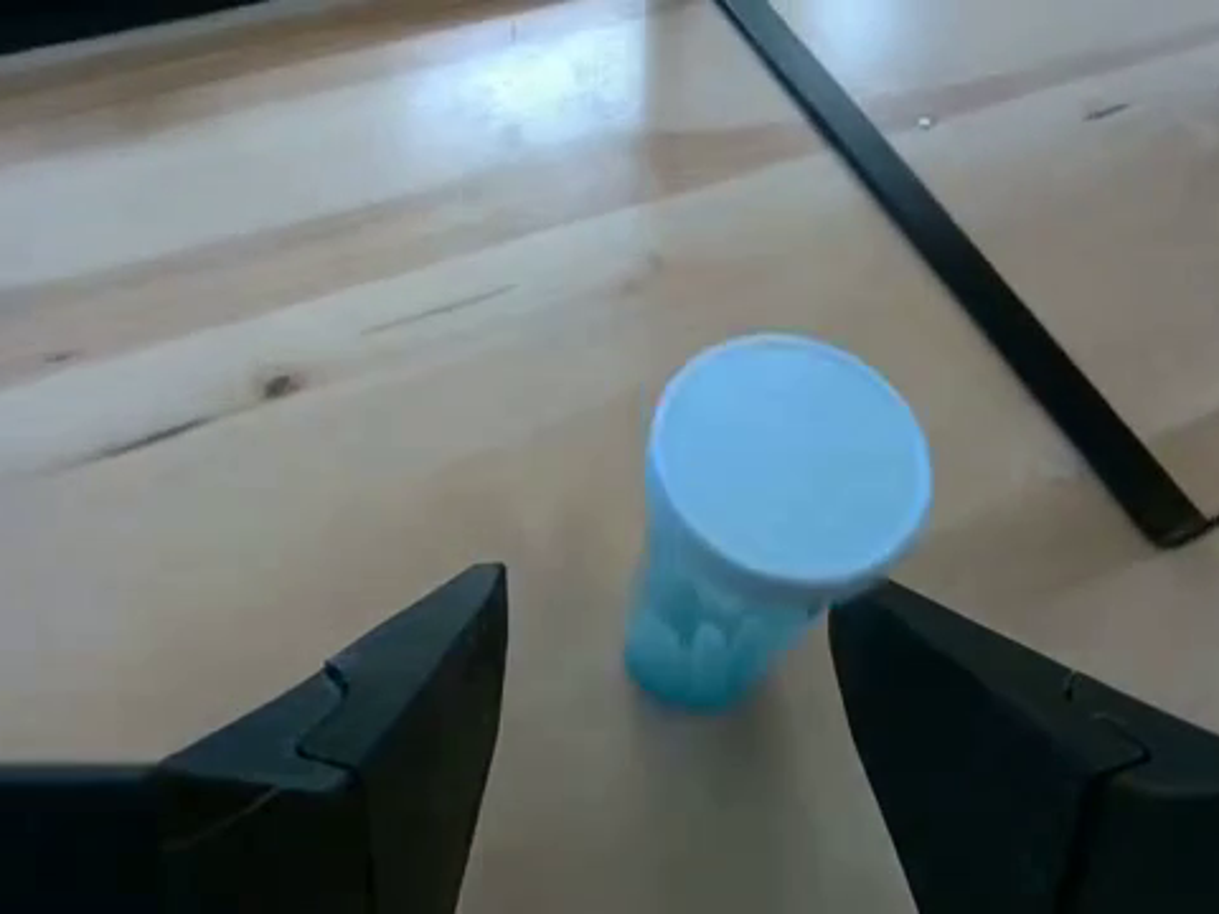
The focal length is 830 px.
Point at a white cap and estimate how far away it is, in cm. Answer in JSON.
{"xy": [788, 470], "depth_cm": 7.6}
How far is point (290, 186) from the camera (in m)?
0.168
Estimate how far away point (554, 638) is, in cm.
12.7
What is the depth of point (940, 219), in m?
0.175
